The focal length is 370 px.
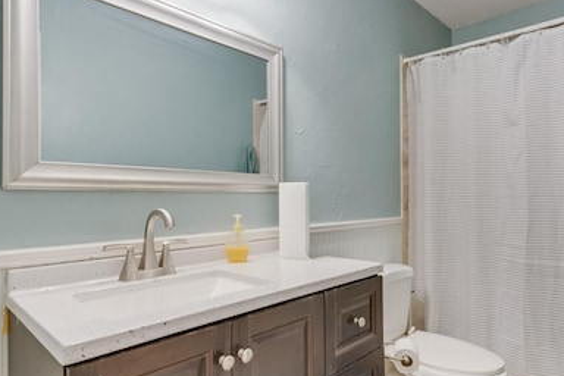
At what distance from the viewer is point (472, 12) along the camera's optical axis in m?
2.48

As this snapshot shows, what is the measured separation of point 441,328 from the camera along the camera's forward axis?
195 centimetres

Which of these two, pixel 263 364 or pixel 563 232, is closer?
pixel 263 364

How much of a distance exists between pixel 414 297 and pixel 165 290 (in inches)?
62.1

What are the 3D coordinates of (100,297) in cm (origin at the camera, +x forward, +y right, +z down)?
(96, -46, 28)

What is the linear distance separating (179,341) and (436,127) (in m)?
1.81

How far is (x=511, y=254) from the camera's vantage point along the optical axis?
5.70 feet

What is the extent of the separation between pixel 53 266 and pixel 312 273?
0.67 meters

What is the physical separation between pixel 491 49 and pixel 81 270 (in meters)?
2.04

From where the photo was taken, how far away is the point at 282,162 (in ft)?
5.01

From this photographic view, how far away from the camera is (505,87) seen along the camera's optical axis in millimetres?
1796

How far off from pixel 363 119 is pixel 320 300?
1.24 metres

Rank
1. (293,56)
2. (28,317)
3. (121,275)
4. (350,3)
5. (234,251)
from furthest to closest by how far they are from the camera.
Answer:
(350,3) → (293,56) → (234,251) → (121,275) → (28,317)

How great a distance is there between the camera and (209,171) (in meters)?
1.30

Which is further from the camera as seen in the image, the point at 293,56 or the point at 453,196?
the point at 453,196

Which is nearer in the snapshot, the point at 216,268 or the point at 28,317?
the point at 28,317

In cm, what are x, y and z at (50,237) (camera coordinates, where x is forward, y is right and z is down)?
(98, -58, 13)

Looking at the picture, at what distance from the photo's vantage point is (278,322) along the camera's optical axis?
85 centimetres

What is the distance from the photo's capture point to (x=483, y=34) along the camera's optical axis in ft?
8.48

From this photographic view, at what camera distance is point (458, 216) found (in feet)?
6.29

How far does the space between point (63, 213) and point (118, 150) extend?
0.22 m

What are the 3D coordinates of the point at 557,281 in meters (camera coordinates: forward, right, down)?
(1.61, 1.29, 0.44)

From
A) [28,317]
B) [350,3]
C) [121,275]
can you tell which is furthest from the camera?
[350,3]
